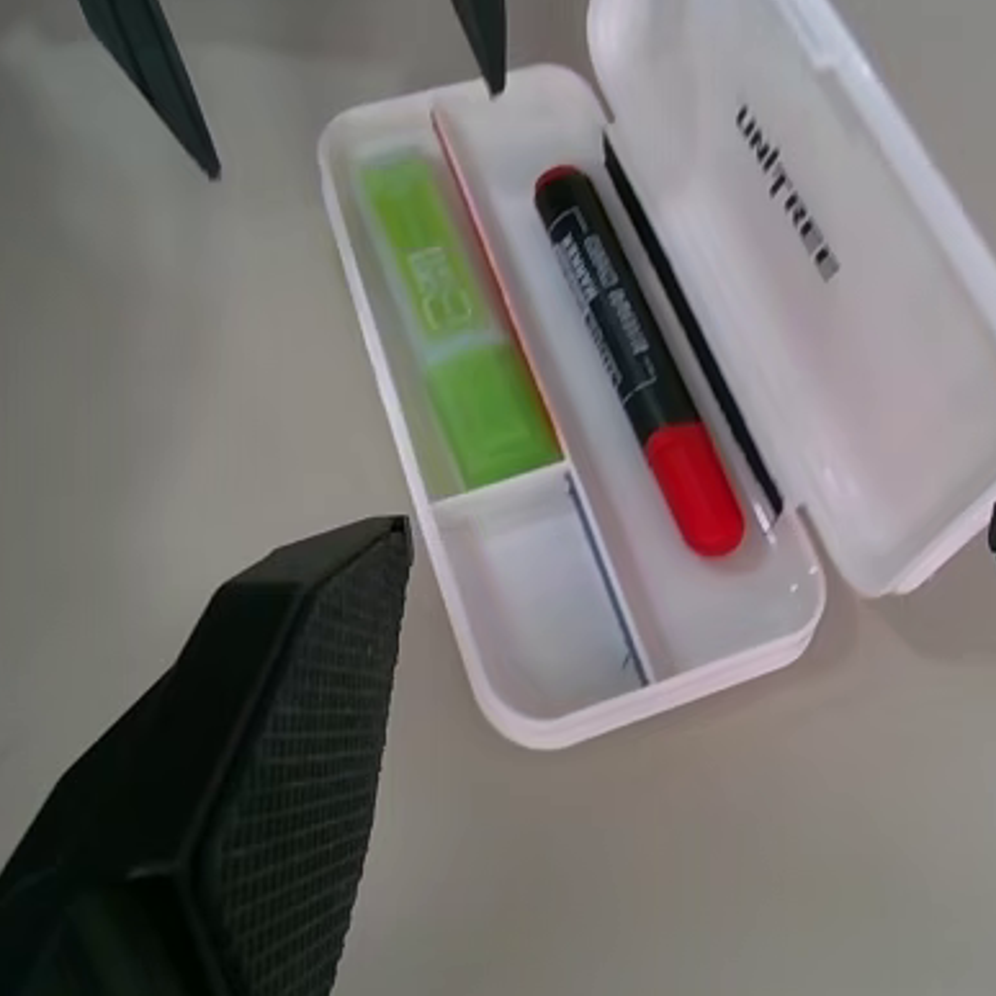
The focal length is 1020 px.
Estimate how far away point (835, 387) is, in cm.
23.7
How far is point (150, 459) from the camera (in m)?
0.272
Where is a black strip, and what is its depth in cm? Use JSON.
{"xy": [613, 163], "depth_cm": 30.7}
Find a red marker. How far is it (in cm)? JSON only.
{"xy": [680, 454], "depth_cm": 25.6}
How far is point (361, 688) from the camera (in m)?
0.086
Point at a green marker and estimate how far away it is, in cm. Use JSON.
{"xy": [482, 389], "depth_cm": 26.5}
